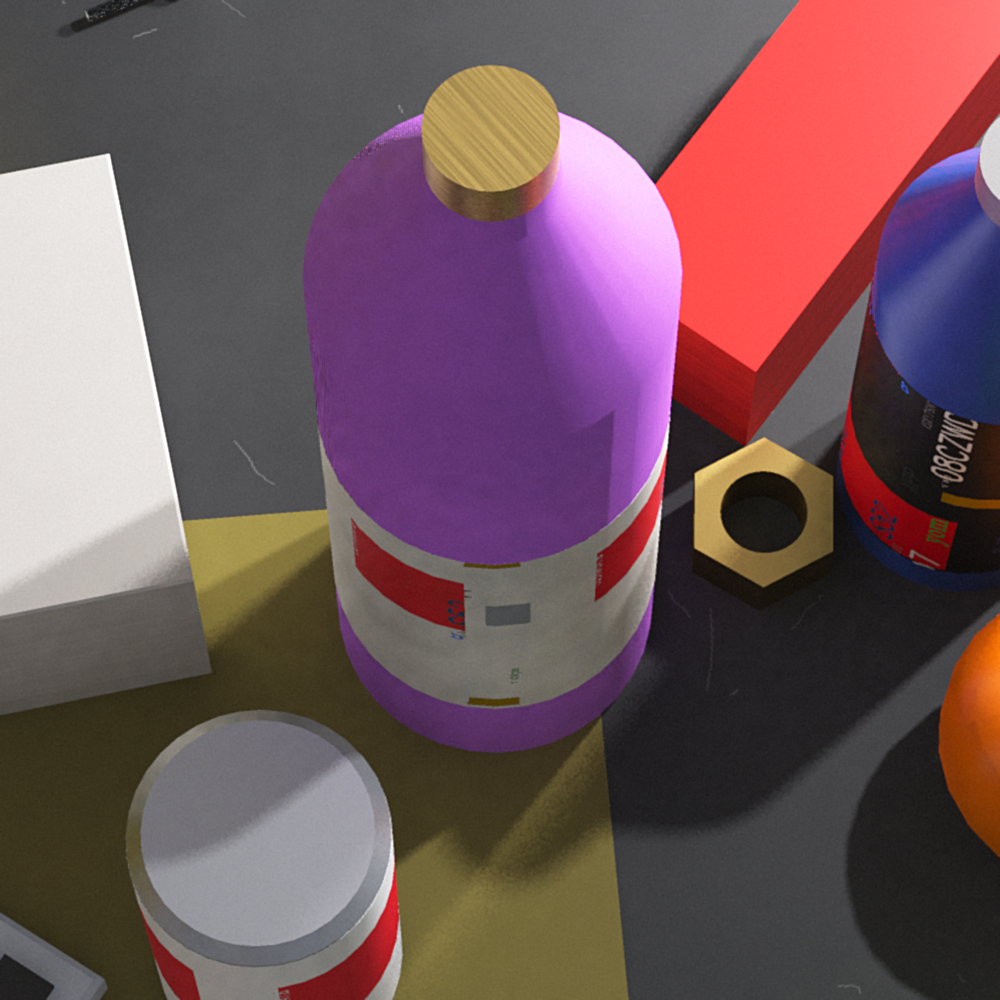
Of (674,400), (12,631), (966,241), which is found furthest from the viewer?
(674,400)

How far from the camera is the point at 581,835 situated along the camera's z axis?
1.226 m

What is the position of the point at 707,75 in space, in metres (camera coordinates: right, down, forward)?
(0.061, -0.125, 1.308)

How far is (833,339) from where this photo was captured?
1.279 metres

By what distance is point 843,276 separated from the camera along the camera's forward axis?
1.243m

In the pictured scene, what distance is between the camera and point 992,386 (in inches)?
43.76

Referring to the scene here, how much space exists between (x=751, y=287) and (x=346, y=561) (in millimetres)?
149

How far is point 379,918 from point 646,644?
15.9 centimetres

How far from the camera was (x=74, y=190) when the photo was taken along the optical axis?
120.9 centimetres

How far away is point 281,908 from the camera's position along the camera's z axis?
43.04 inches

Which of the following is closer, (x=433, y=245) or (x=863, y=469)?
(x=433, y=245)

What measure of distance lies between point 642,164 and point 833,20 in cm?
7.9

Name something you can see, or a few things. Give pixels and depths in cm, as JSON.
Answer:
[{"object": "nut", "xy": [782, 485], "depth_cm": 124.9}, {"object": "can", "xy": [266, 864], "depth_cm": 109.7}]

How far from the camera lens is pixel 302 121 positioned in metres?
1.303

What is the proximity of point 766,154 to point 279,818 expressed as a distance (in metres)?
0.256

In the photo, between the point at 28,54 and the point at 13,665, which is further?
the point at 28,54

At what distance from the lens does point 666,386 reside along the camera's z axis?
105.8cm

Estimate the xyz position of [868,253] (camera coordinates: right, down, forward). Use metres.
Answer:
(0.104, -0.069, 1.255)
